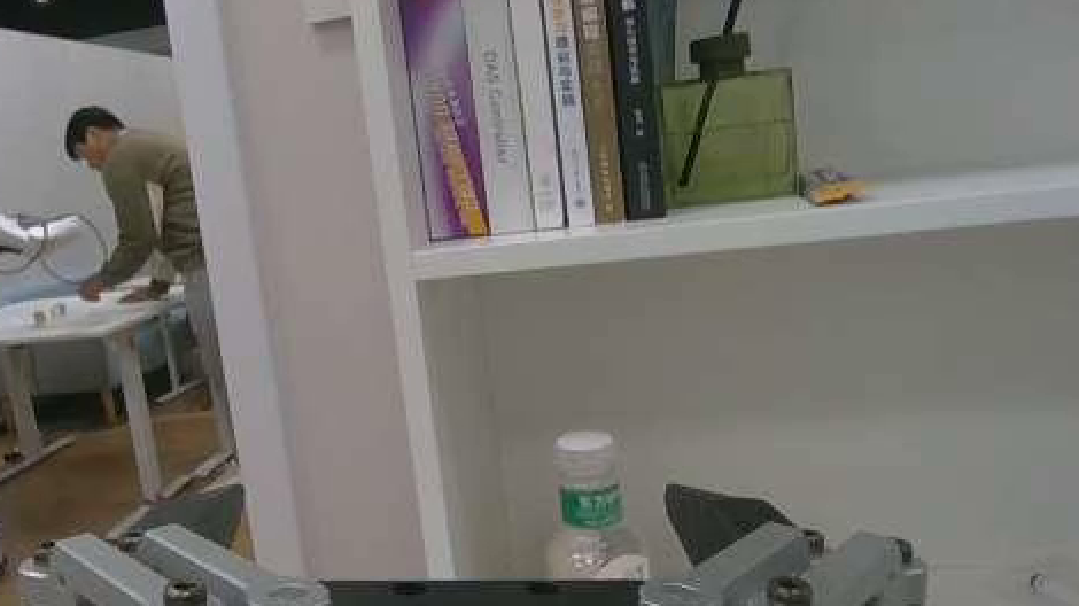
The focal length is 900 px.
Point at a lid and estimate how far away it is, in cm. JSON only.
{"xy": [581, 453], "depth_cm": 60.2}
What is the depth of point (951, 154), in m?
0.718
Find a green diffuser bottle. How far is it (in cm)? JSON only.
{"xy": [751, 145], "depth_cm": 63.5}
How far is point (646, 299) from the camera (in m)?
0.794
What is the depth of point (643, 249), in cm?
54.8
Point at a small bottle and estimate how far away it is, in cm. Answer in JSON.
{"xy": [593, 547], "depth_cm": 60.7}
